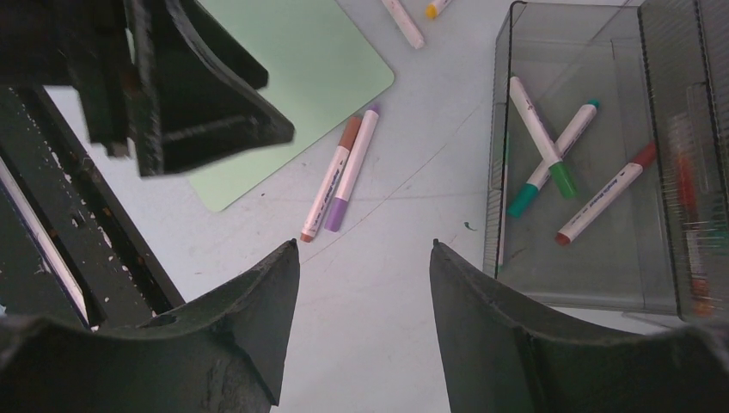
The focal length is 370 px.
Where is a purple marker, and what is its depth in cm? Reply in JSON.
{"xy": [340, 202], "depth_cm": 33.5}
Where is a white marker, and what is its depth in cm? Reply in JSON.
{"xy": [408, 29], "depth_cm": 34.8}
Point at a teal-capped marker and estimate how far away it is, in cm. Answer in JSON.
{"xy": [583, 118], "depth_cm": 31.6}
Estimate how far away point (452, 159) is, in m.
0.341
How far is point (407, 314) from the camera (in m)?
0.329
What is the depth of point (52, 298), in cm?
35.0
